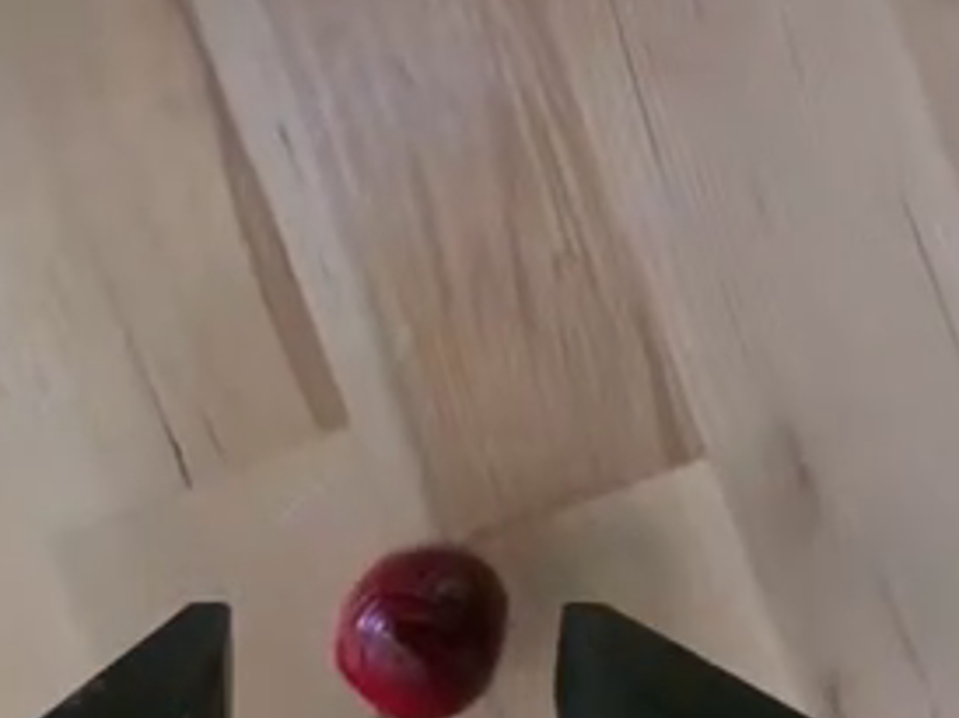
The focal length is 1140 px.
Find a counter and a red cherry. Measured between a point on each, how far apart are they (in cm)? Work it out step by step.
Counter: at (866, 246), depth: about 15.4 cm
Red cherry: at (418, 628), depth: about 13.9 cm
Gap across the image: about 8.0 cm
Depth gap = 15.4 - 13.9 = 1.5 cm
Distance = sqrt(gap across the image^2 + depth gap^2) = sqrt(8.0^2 + 1.5^2) = 8.1 cm
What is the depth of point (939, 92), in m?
0.152
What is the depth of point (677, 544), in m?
0.157
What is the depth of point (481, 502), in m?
0.158
